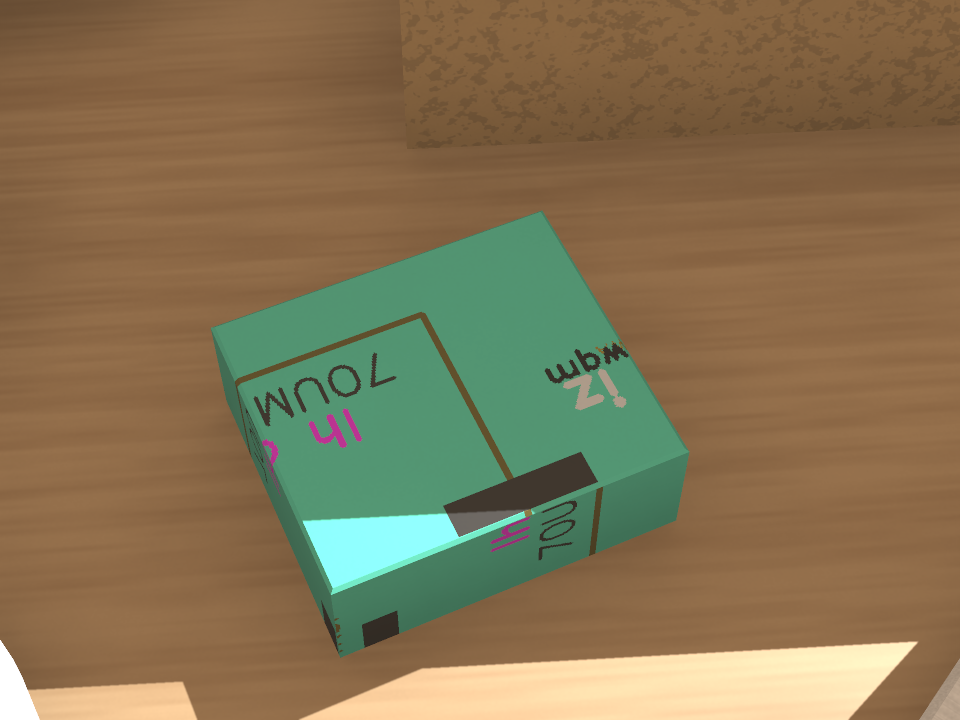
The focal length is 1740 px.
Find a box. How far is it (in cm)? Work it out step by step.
Pixel: (448, 429)
Edges: (268, 495), (626, 349)
Size in pixels = √((626 − 268)² + (495 − 349)²) = 387 px
Real size ≈ 8.0 cm
Depth = focal length × real size ÷ size in pixels = 1740 × 8.0 ÷ 387 = 36.0 cm
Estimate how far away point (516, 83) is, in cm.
41.5
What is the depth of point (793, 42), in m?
0.409
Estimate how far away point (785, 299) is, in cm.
40.6
